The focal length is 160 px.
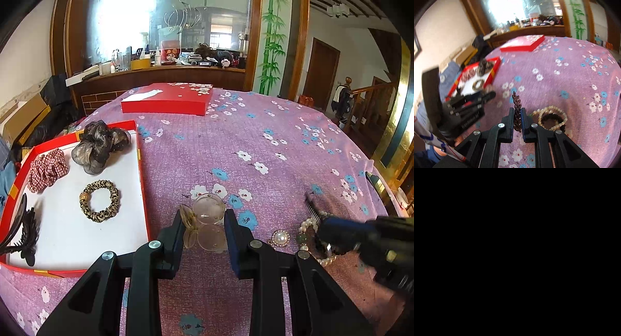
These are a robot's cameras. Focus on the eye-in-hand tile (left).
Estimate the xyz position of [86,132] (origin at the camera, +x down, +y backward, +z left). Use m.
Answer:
(-0.068, -0.202, 0.199)

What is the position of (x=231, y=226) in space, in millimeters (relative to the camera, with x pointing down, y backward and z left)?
(34, -96, -17)

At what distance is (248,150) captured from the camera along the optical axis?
0.272 meters

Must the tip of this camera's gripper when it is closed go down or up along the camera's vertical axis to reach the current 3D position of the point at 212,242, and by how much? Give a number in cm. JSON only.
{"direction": "down", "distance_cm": 2.1}

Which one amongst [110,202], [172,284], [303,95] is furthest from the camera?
[303,95]

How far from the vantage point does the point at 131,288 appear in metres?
0.047

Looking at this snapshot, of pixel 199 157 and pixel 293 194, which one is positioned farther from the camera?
pixel 199 157

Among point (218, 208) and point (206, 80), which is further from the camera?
point (206, 80)

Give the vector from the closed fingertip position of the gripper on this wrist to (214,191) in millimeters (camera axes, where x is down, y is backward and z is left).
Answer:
(-12, -66, -11)

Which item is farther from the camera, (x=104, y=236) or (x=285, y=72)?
(x=285, y=72)

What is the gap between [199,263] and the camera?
131 mm

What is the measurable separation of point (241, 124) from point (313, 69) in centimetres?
451.1

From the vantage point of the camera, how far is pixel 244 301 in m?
0.103

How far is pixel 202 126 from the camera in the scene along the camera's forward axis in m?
0.327

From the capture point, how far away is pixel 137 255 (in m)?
0.067

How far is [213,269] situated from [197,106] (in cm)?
34.3

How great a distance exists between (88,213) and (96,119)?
0.333 metres

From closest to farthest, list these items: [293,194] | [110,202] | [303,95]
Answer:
[110,202] → [293,194] → [303,95]

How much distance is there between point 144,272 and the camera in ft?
0.187

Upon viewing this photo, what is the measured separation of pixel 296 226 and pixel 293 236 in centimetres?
1.6

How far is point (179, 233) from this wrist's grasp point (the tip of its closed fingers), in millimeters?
42

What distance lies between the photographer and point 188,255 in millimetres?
136

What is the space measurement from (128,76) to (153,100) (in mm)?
530

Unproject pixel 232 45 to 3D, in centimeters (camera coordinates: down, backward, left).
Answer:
(-70.3, -66.0, -14.5)

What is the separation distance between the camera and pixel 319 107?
338.7cm

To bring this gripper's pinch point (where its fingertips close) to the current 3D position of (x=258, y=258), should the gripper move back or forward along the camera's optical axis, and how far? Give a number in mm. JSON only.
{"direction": "back", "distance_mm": 62}

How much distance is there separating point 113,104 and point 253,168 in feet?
1.520
